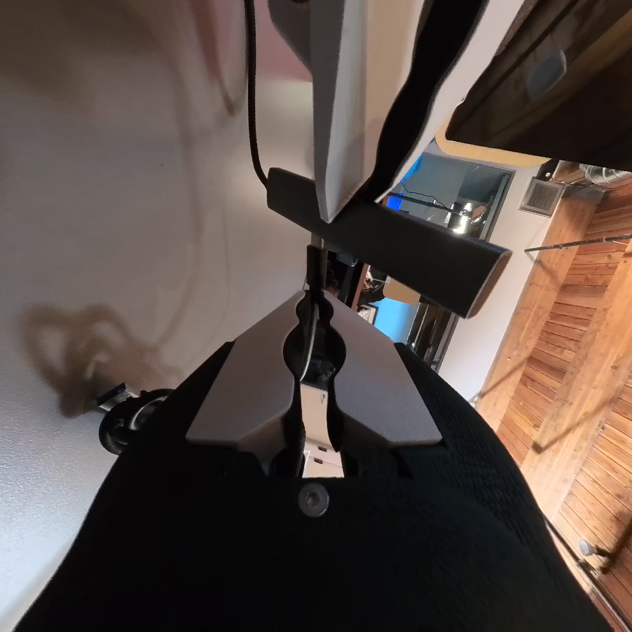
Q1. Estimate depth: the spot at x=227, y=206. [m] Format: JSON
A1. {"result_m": 0.173}

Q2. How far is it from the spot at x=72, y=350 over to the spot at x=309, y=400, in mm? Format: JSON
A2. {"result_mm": 4502}

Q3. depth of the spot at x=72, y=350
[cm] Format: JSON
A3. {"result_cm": 9.8}

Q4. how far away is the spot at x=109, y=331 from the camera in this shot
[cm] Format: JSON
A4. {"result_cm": 11.1}

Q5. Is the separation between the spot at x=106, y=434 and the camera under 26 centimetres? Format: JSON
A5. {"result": true}

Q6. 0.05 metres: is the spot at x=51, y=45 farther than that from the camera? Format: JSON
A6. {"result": true}

